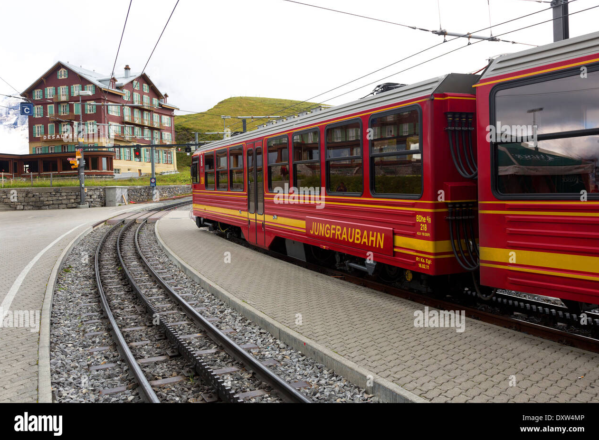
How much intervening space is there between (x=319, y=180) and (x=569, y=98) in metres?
5.02

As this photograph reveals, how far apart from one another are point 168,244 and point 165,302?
691 cm

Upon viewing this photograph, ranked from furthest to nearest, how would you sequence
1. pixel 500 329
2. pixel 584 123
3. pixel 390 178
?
pixel 390 178 → pixel 500 329 → pixel 584 123

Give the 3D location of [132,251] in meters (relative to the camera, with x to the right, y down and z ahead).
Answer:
(-5.18, 0.99, 14.88)

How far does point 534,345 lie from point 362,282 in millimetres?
3760

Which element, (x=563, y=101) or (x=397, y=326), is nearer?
(x=563, y=101)

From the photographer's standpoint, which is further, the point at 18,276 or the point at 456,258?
the point at 18,276

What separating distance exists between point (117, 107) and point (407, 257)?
197ft

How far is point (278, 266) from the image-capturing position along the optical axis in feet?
36.2

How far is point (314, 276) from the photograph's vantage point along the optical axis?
31.7 ft

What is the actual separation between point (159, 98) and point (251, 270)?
65465 mm

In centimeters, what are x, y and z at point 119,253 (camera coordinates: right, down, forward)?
(-534, 99, 1424)

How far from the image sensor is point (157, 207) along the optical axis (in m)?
35.1

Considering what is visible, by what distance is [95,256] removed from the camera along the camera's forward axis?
13.9 metres

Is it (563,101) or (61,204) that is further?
(61,204)

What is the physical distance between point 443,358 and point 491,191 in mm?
2156

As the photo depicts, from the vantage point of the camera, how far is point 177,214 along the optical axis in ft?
96.5

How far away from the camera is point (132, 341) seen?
269 inches

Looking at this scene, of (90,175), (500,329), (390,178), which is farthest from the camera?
(90,175)

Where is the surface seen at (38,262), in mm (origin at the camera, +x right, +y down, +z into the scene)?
(-6720, 1102, 12329)

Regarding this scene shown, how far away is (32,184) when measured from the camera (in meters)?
37.0

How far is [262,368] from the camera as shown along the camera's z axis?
5.20m

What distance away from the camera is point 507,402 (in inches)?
160
